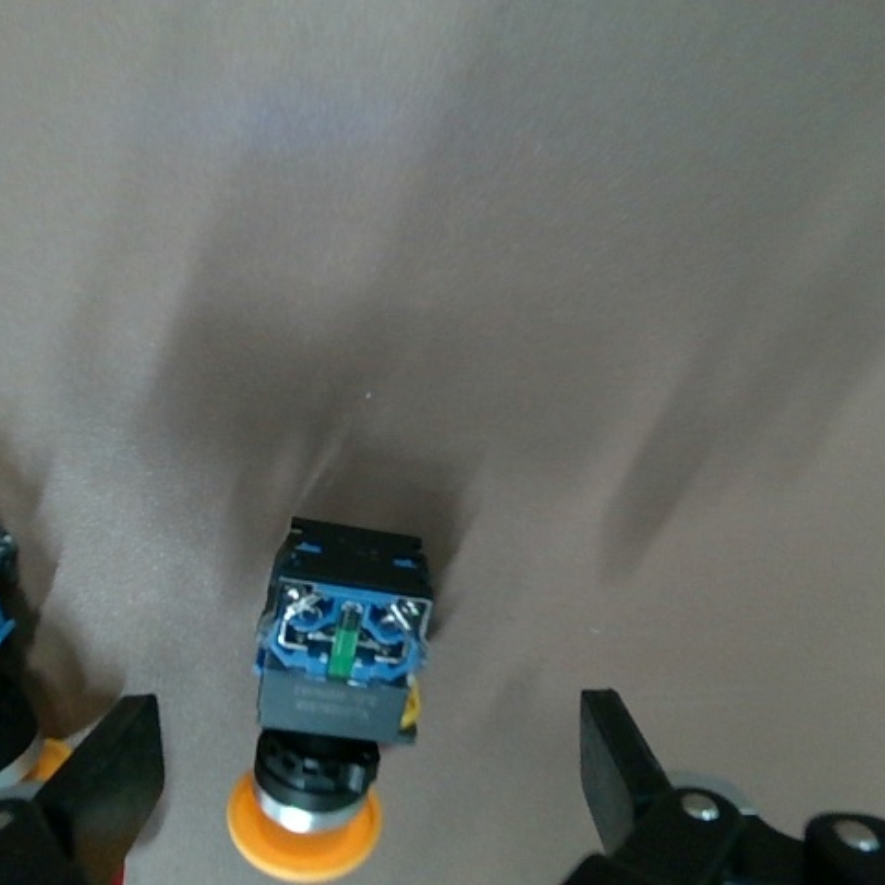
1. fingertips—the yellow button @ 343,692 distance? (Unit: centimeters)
I estimate 1.1 cm.
